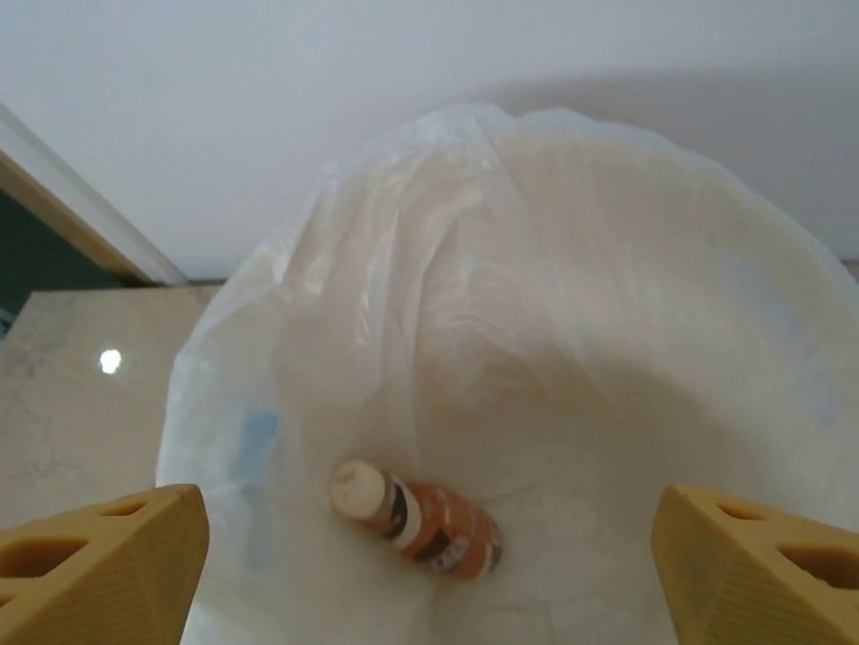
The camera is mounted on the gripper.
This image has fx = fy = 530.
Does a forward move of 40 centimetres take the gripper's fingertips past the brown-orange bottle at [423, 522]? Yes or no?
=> Yes.
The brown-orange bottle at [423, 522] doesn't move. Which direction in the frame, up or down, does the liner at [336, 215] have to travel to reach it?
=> Down.
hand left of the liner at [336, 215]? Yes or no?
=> No.
